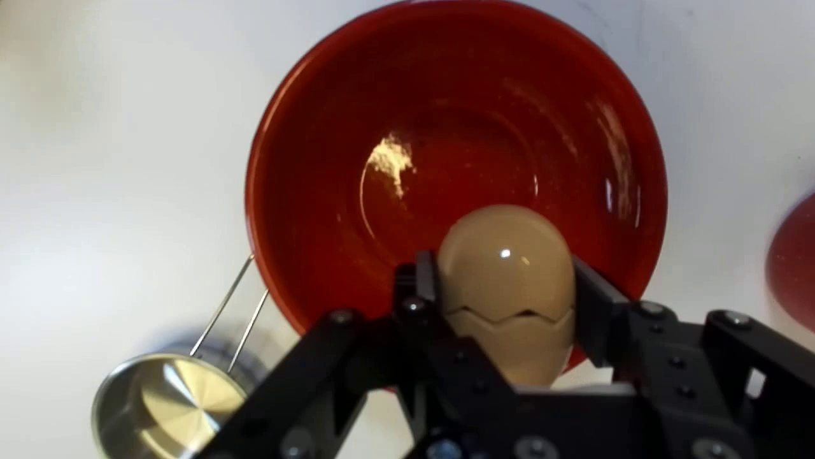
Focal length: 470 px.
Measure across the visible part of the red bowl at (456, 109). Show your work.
Physical size ≈ 16.1 cm
Opposite edges: (247, 178), (656, 135)
Size in the image = sqrt((656 - 247)^2 + (178 - 135)^2) = 411 px
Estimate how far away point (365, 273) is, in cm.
24.1
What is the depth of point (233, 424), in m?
0.085
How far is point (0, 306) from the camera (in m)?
0.285
